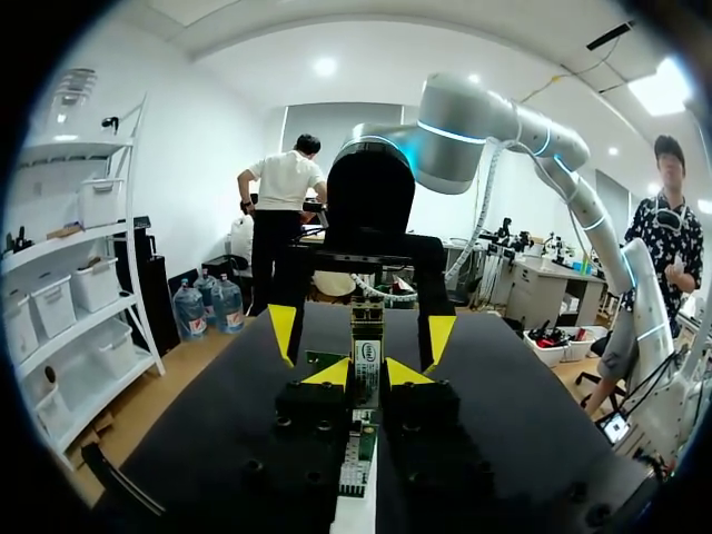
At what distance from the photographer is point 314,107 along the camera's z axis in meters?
2.631

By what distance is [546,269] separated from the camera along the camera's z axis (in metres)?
1.515

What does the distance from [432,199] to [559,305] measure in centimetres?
196.3

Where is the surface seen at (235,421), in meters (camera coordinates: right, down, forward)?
(-0.182, 0.206, 0.238)

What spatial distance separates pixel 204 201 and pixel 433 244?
2607 mm

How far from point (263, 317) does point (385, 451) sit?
0.453 m

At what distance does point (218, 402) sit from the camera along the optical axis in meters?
0.261

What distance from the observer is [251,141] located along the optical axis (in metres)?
2.559

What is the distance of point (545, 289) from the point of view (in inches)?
59.44

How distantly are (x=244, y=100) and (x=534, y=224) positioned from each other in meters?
4.256

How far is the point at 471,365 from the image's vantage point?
41.0cm

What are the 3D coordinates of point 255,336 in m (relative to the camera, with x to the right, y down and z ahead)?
(-0.247, 0.143, 0.464)

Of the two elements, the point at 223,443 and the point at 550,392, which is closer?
the point at 223,443

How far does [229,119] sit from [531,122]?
3.014 meters

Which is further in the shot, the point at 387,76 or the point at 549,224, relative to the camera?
the point at 549,224

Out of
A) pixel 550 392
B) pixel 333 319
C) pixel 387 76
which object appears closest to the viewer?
pixel 550 392

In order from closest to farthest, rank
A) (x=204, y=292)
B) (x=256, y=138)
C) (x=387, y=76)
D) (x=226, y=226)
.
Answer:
(x=204, y=292)
(x=387, y=76)
(x=226, y=226)
(x=256, y=138)

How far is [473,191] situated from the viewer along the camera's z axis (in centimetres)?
272.5

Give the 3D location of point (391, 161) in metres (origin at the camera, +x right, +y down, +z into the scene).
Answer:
(0.017, -0.078, 0.153)

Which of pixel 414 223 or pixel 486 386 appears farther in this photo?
pixel 414 223

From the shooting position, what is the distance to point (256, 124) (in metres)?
2.518

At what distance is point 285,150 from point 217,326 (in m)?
2.464

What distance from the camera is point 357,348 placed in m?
0.099
